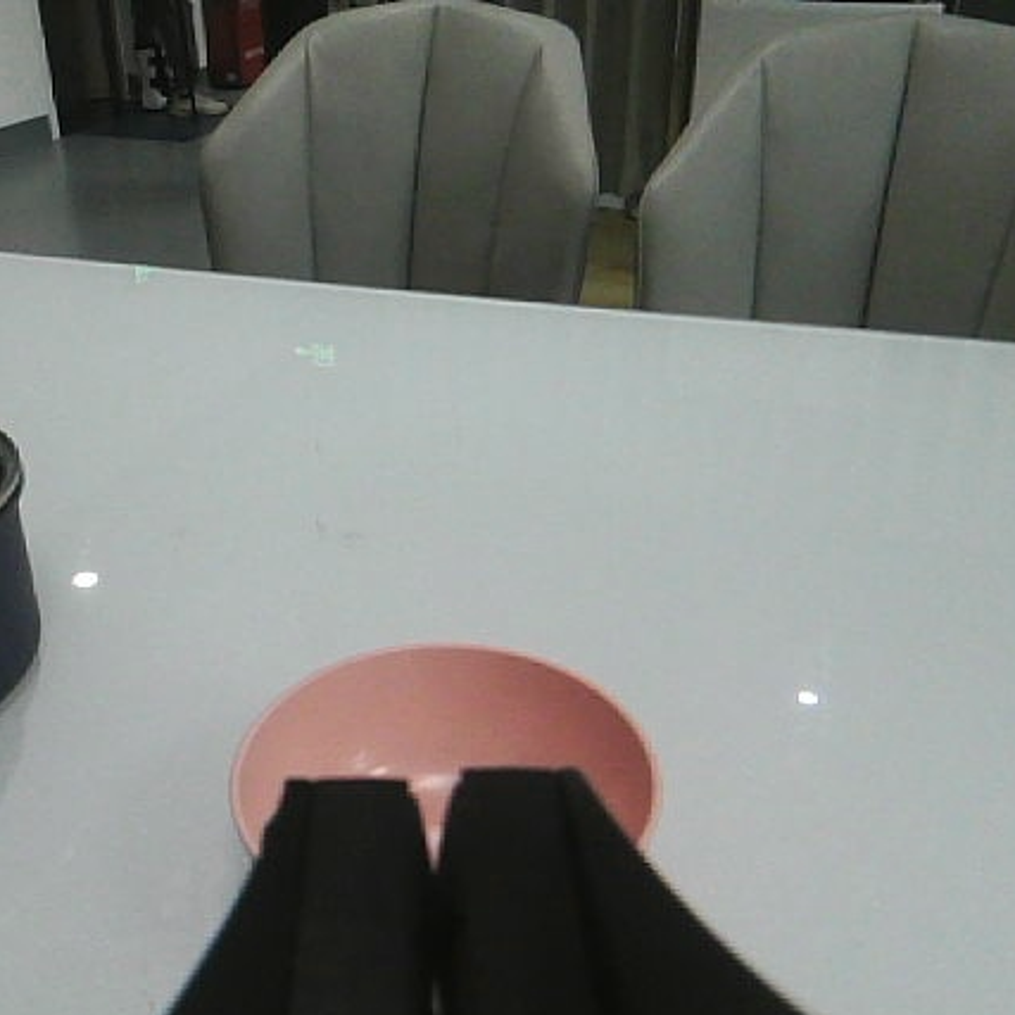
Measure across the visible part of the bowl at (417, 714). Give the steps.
Real size ≈ 13.0 cm
Edges: (241, 748), (647, 748)
Size in pixels = 647 - 241 = 406 px
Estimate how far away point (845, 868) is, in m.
0.407
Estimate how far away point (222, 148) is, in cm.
137.0
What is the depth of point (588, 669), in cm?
51.0
